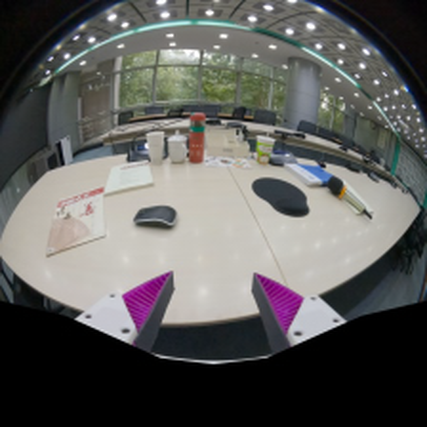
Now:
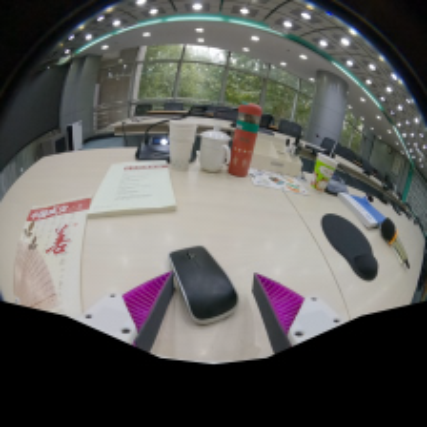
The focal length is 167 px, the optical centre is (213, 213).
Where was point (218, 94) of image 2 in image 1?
[196, 92]
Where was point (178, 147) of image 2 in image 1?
[154, 150]
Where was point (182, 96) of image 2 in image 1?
[161, 99]
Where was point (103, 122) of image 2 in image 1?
[89, 134]
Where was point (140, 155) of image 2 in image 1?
[130, 158]
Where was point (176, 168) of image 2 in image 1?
[154, 164]
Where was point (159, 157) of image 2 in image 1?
[143, 158]
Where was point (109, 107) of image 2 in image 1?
[93, 119]
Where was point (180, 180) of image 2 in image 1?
[157, 170]
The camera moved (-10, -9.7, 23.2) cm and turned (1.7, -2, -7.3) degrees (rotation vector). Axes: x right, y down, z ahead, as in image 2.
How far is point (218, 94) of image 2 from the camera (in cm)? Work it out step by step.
Match in image 1: (196, 92)
Lens distortion: too large to triangulate
Estimated depth ≈ 415.7 cm
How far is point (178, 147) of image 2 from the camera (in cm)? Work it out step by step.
Match in image 1: (154, 150)
Lens distortion: too large to triangulate
Estimated depth ≈ 42.7 cm
